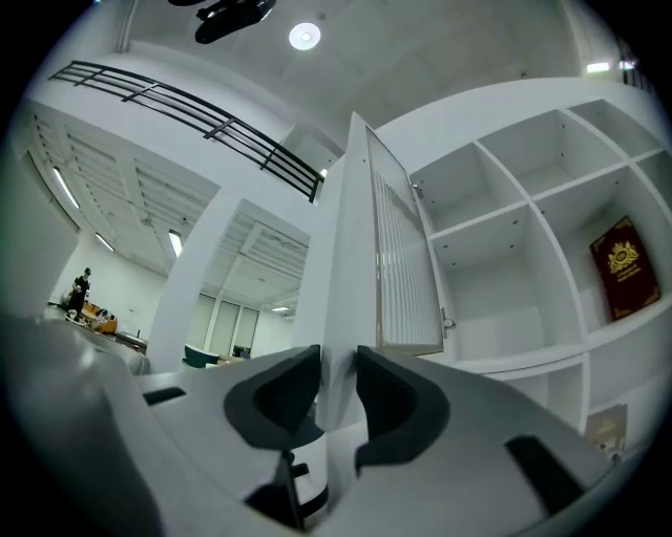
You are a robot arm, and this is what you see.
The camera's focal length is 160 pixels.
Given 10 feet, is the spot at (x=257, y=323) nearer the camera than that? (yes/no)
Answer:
no
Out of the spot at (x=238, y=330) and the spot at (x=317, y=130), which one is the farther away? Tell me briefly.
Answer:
The spot at (x=238, y=330) is further.
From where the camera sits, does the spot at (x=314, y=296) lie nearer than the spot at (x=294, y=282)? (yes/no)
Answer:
yes
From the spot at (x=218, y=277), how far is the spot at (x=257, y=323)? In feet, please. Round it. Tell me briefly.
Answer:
About 10 feet apart.
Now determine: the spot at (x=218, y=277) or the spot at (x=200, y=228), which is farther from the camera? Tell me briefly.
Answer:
The spot at (x=218, y=277) is farther.
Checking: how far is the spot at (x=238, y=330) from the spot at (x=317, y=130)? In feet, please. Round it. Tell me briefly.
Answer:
That's roughly 23 feet.
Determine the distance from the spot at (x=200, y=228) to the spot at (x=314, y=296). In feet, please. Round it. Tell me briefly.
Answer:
About 3 feet apart.
